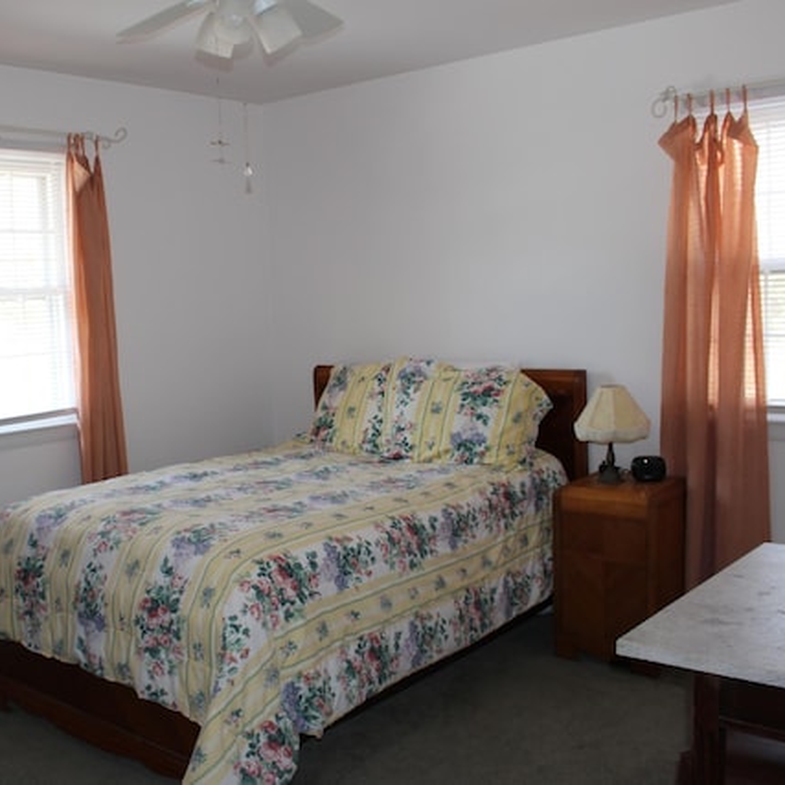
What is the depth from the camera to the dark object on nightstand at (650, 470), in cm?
346.7
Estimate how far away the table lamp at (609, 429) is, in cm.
348.2
